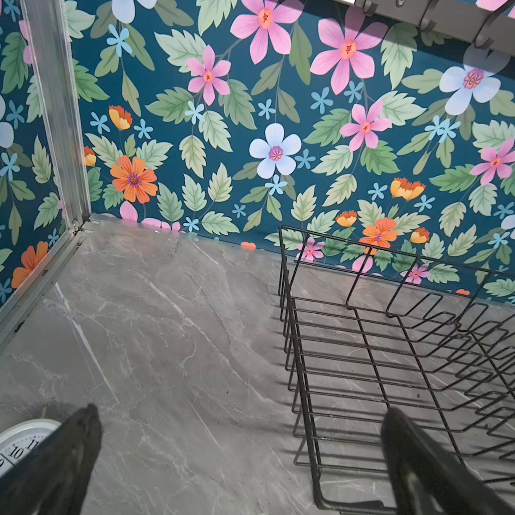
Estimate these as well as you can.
How far does the hand need to go straight ahead to be even with the white clock?
Answer: 3.5 inches
wrist camera vertical offset from the gripper axis to the white clock
Answer: 6.2 inches down
Sideways move to line up with the white clock, please.
Answer: 7.8 inches left
